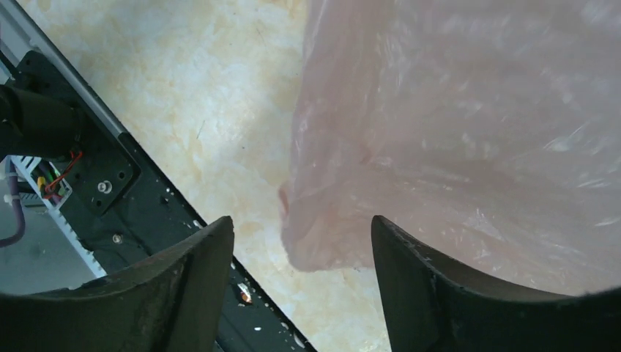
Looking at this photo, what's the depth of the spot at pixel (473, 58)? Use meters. Looks like 0.247 meters.
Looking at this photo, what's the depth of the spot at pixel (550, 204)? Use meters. Looks like 0.233 meters.
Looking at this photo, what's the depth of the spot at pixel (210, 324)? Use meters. Looks like 0.113 meters.
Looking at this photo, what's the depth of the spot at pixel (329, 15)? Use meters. Looks like 0.276 meters.
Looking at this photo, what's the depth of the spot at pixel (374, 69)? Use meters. Looks like 0.266 meters.
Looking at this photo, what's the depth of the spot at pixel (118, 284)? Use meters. Looks like 0.072 meters.
